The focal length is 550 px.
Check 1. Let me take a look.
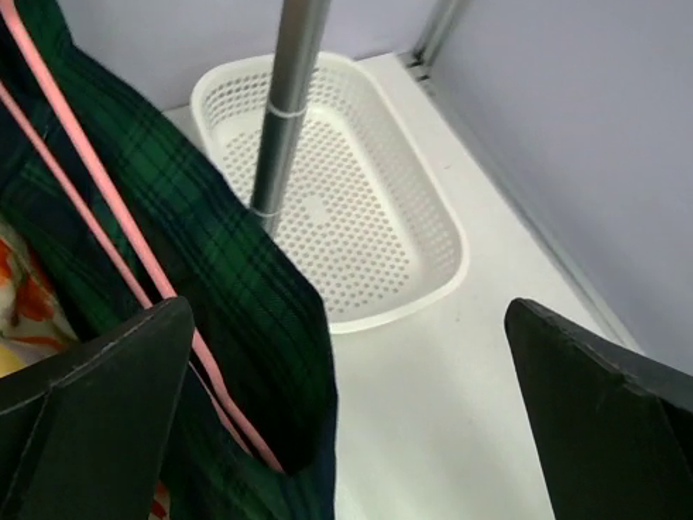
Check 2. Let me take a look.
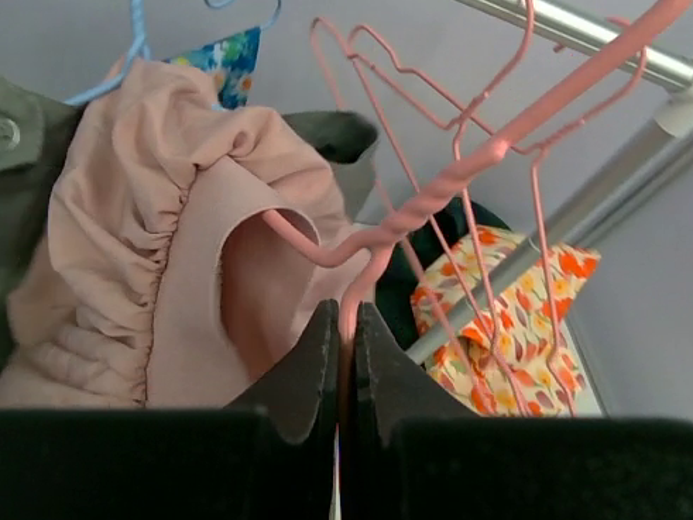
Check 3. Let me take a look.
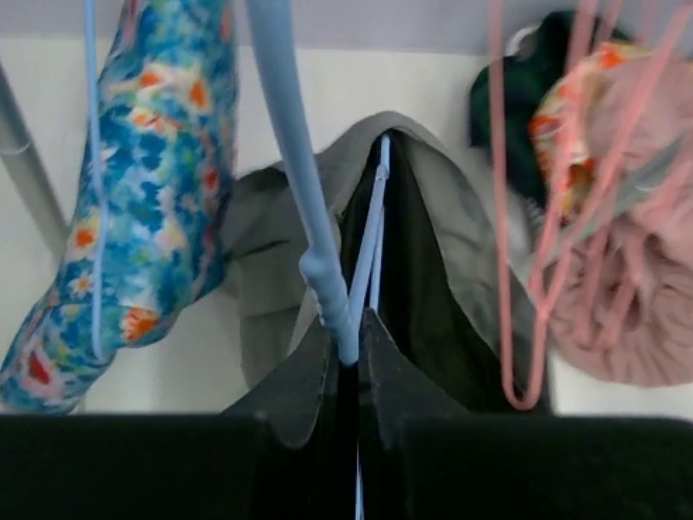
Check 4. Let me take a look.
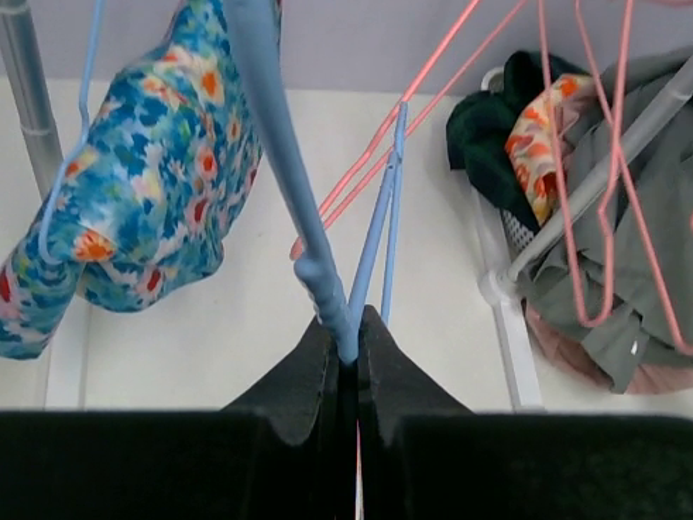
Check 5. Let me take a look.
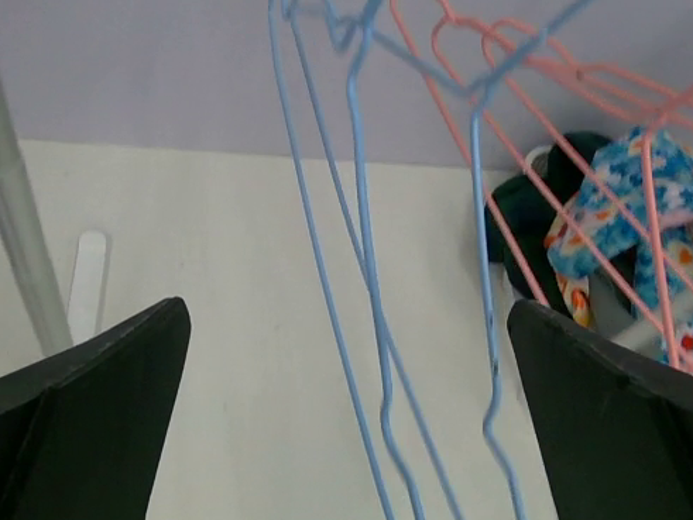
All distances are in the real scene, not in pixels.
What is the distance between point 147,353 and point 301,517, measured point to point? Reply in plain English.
About 48.0 centimetres.

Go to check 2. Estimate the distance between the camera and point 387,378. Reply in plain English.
The depth is 9.2 centimetres.

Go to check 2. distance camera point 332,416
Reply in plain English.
That's 7.6 centimetres.

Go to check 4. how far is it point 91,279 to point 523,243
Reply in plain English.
They're about 53.3 centimetres apart.

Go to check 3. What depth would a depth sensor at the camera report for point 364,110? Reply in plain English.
Roughly 77.1 centimetres from the viewpoint.

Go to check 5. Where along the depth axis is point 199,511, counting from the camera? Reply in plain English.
Somewhere near 52.6 centimetres.

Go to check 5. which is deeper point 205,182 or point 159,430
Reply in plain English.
It would be point 205,182.

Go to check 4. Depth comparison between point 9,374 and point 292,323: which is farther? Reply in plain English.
The farther one is point 292,323.

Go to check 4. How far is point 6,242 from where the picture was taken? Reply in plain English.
About 62.2 centimetres.

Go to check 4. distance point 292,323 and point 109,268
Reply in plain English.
It comes to 30.0 centimetres.

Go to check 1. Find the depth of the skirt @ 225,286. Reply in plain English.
I'd say 26.5 centimetres.

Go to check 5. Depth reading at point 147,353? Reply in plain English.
Somewhere near 12.3 centimetres.

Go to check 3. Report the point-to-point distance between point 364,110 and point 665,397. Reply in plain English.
Roughly 55.3 centimetres in a straight line.

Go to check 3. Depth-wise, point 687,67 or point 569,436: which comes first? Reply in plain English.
Point 569,436 is in front.

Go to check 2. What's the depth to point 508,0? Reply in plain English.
28.2 centimetres from the camera.

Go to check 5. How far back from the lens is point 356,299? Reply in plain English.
Roughly 68.9 centimetres.

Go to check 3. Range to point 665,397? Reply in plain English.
Estimated at 69.9 centimetres.

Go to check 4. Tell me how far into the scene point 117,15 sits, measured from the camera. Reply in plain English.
About 69.1 centimetres.

